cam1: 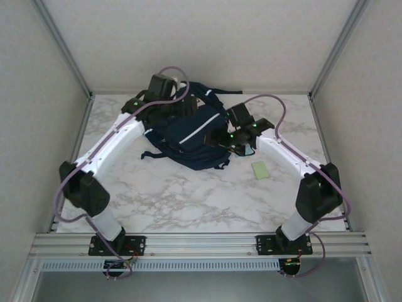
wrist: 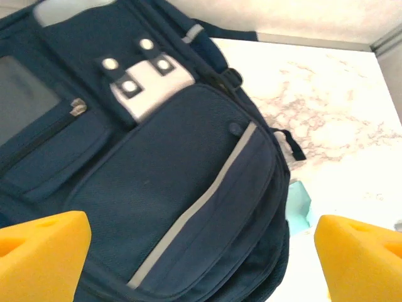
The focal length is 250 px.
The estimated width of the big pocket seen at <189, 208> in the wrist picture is 7 inches.
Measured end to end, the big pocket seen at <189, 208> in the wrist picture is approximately 9 inches.
